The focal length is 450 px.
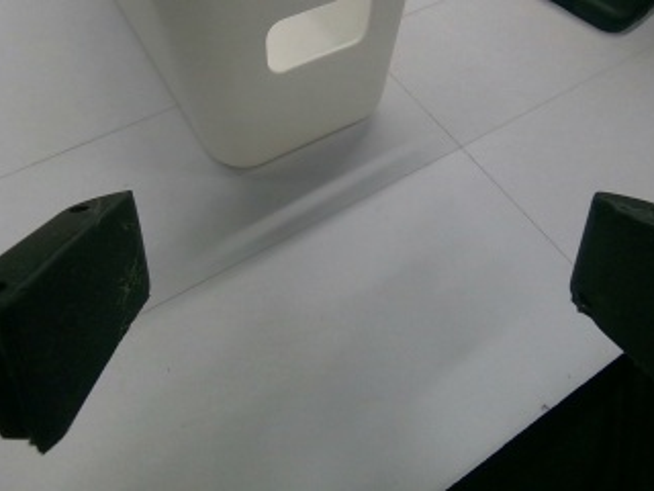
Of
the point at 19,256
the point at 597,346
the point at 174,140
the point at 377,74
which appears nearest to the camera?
the point at 19,256

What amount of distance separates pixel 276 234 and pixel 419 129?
0.088 m

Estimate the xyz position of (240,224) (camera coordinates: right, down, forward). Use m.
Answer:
(-0.037, -0.009, 0.188)

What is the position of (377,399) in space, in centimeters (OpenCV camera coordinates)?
(1.8, 5.4, 15.5)

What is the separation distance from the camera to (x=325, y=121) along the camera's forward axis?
7.77 inches

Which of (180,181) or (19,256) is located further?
(180,181)

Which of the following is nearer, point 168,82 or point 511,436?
point 511,436

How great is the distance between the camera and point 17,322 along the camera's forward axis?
0.189 feet

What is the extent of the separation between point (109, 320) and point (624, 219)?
0.094 metres

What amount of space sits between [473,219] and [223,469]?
0.136 metres

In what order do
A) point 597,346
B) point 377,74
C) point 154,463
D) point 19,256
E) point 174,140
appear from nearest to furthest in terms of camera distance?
point 19,256, point 154,463, point 597,346, point 377,74, point 174,140

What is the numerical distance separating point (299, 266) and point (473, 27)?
0.179 m

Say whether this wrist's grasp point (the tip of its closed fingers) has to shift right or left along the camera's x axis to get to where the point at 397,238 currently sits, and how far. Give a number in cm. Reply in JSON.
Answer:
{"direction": "right", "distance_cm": 2.4}

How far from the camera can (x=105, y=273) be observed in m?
0.078

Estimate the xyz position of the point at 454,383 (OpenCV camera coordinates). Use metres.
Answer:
(0.046, 0.049, 0.158)

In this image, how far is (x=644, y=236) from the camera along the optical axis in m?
0.075

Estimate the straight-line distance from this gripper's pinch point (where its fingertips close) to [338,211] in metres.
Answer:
0.084

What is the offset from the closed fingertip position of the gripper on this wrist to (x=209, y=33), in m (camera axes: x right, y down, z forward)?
(-0.041, -0.058, 0.024)

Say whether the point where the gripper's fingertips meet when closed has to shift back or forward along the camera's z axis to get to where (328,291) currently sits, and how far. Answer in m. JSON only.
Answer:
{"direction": "forward", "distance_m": 0.066}

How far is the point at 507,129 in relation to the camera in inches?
8.46

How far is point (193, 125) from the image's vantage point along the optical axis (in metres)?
0.193

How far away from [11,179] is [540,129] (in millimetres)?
247

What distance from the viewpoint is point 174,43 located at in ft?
0.454

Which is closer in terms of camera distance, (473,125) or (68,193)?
(68,193)

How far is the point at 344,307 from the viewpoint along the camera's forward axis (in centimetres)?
17.1

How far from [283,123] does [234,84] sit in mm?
34

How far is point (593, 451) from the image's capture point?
14.8 cm
